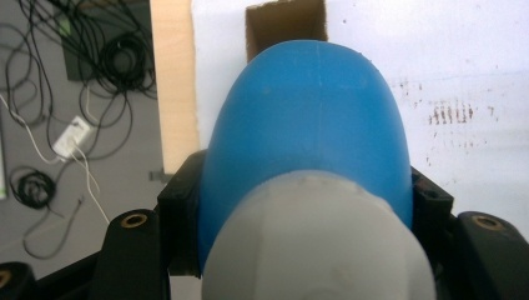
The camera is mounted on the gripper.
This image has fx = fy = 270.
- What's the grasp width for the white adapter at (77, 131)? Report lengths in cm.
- 10.3 cm
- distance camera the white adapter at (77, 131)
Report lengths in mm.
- 1267 mm
